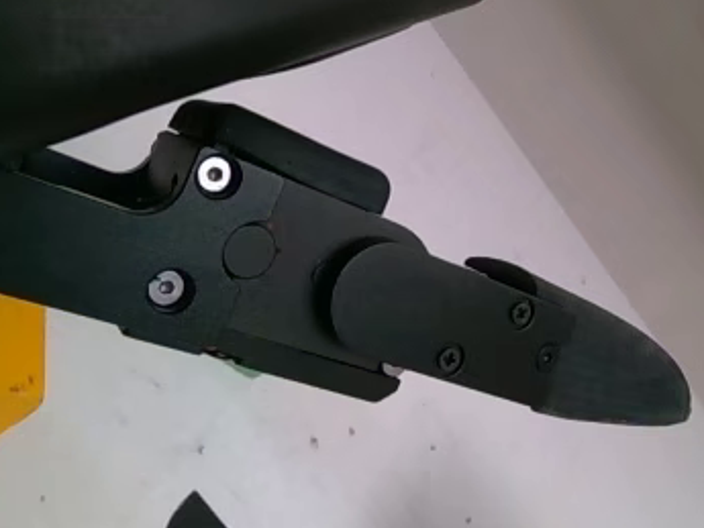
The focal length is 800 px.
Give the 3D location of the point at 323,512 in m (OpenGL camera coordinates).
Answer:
(-0.009, -0.085, -0.290)

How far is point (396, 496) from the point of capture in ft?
1.08

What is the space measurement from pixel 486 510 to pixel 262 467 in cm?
14.4

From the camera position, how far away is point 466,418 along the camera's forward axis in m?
0.40

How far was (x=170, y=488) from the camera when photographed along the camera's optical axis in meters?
0.24

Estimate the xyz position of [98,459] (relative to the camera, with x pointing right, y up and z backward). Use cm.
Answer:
(-6.8, -5.2, -23.1)

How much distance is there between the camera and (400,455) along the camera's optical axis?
34.3 cm

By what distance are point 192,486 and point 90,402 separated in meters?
0.04

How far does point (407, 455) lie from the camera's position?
1.138 feet

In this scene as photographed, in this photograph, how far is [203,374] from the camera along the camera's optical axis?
0.907 ft

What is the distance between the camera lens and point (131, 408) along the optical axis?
0.811ft

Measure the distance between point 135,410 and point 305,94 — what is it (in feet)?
0.78

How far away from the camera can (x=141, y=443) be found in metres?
0.24

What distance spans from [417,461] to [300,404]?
0.07m

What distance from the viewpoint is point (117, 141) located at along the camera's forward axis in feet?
0.99

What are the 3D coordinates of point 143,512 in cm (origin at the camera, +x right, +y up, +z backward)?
(-5.6, -6.7, -23.4)

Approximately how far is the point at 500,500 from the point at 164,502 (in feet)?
0.66

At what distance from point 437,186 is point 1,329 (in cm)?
37.5
